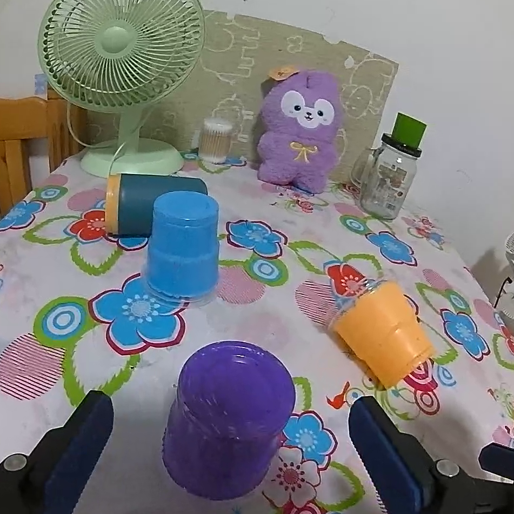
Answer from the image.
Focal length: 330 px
**Question:** Real size question: the purple plush or the blue cup at (181, 269), which is bigger?
**Answer:** The purple plush.

**Question:** The green fan stays where it is. Does the purple plush need to be moved left or right to reach it?
**Answer:** Left.

**Question:** The green fan is the target. Which way does the purple cup at (232, 406) have to move in the image to reach it, right or left?
**Answer:** Left.

**Question:** If the orange cup at (380, 328) were slid to the green fan, which way would it move in the image, down or up?
**Answer:** Up.

**Question:** quick one: does the orange cup at (380, 328) move right or left to get to the purple cup at (232, 406)?
**Answer:** Left.

**Question:** To bring the purple cup at (232, 406) over to the orange cup at (380, 328), does the robot need to move it down or up in the image?
**Answer:** Up.

**Question:** With the blue cup at (181, 269) as the goal, is the required motion of the orange cup at (380, 328) to the left or to the right in the image?
**Answer:** Left.

**Question:** When the green fan is moved over to the purple cup at (232, 406), does it end up farther from the camera or closer to it?
**Answer:** Closer.

